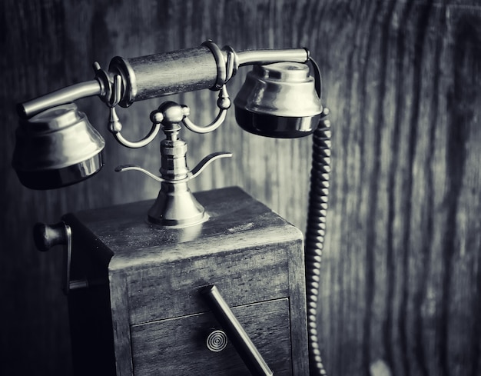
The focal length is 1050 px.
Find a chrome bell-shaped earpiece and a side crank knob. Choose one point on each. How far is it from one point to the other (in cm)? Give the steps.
Chrome bell-shaped earpiece: pixel (57, 148), depth: about 74.0 cm
Side crank knob: pixel (49, 235), depth: about 79.0 cm
Difference in the image plane: about 6.5 cm
Depth difference = 79.0 - 74.0 = 5.0 cm
Distance = sqrt(difference in the image plane^2 + depth difference^2) = sqrt(6.5^2 + 5.0^2) = 8.2 cm
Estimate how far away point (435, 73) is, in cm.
98.5
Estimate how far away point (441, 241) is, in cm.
104.7
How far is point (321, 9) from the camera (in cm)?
93.6
